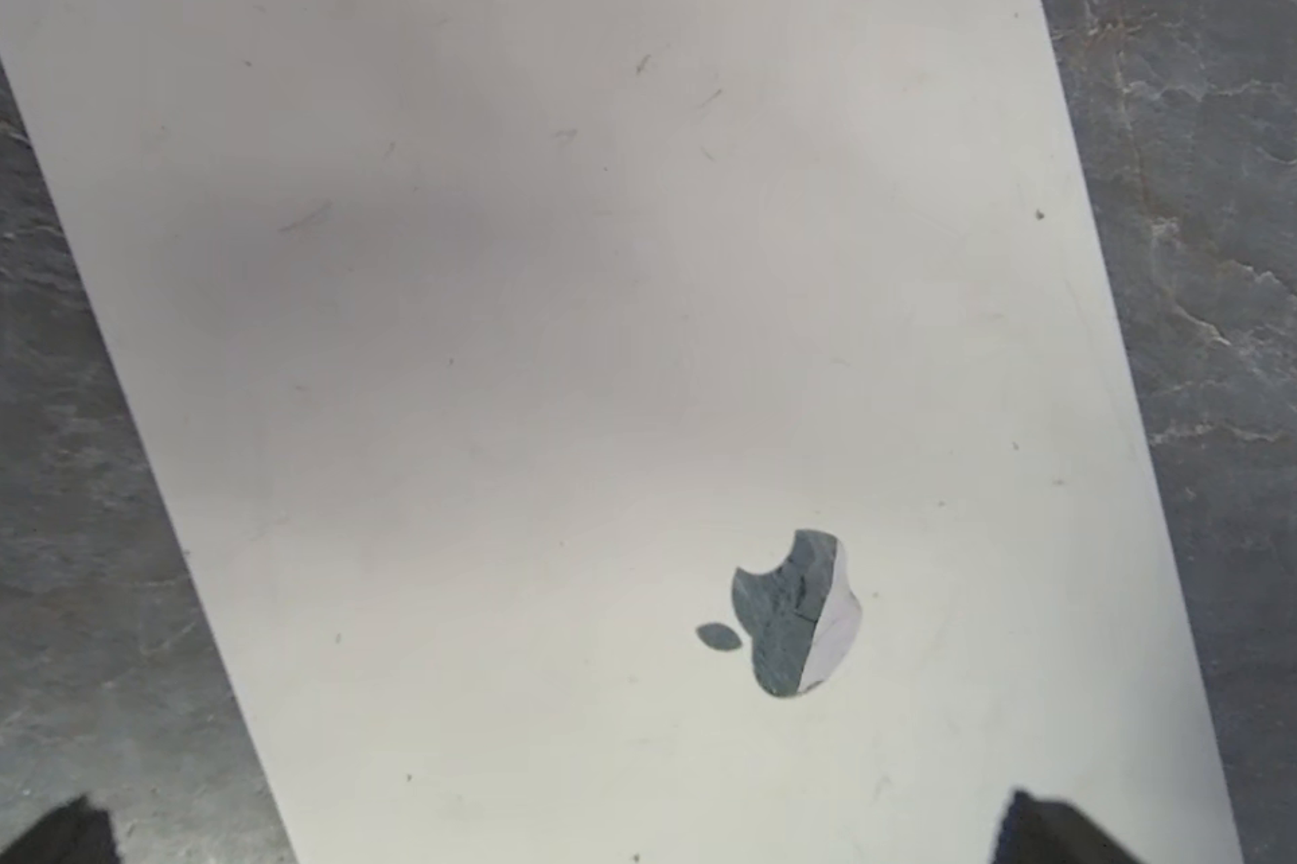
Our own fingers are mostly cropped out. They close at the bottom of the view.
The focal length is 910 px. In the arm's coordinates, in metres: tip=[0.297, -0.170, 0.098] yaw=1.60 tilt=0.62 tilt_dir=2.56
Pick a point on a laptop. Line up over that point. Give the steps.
Laptop: pixel (631, 333)
Where the gripper would land: (380, 649)
Error right in the image ≈ 0.053 m
Error up in the image ≈ 0.055 m
Image right, in the arm's axes = (cos(yaw), sin(yaw)) = (cos(1.60), sin(1.60)) = (-0.029, 1.000)
Image up, in the arm's axes = (-sin(yaw), cos(yaw)) = (-1.000, -0.029)
Move = error right × image right + error up × image up = 0.053 × (-0.029, 1.000) + 0.055 × (-1.000, -0.029) = (-0.057, 0.051) m
Target = tip + move = (0.297, -0.170) + (-0.057, 0.051) = (0.240, -0.119) m
Length of the move = √((-0.057)² + 0.051²) = 0.076 m
Lined up before moving (within 0.02 m)? 0.076 ≥ 0.02, so no
